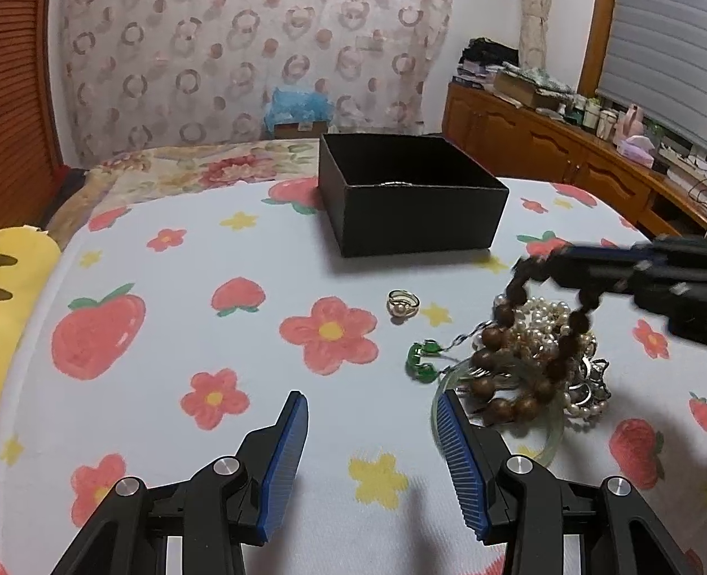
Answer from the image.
Question: please estimate depth for the patterned curtain at x=250, y=42
Answer in m.
Answer: Close to 1.53 m.

Question: Please tell me the depth of the black box at x=408, y=203 as seen from the camera. Answer in m.
Answer: Estimated at 0.23 m.

Question: Depth to the wooden cabinet at x=572, y=149, please. Answer in m.
Answer: The depth is 1.24 m.

Question: If I drew a straight line from the black box at x=408, y=203 to the surface at x=333, y=87, how long would it be? Answer in m.
Answer: I'd say 2.00 m.

Question: Where along the depth axis is the table at x=149, y=380, counting from the camera? Answer in m.
Answer: That's 0.16 m.

Question: Depth to the surface at x=487, y=132, please. Answer in m.
Answer: Maybe 1.78 m.

